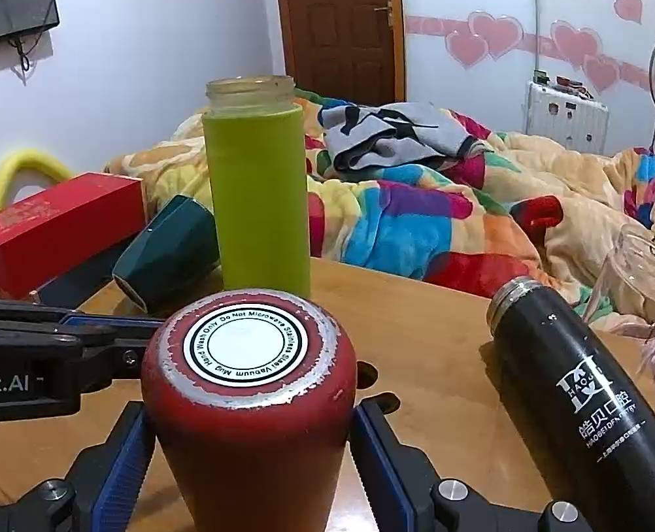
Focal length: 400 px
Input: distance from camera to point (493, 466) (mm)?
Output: 208 millimetres
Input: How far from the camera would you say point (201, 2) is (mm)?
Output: 1855 millimetres
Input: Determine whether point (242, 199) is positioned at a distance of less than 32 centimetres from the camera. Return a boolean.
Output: true
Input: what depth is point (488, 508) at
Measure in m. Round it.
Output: 0.07 metres
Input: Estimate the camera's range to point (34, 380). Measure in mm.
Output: 69 millimetres
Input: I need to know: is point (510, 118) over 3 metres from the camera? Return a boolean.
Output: false
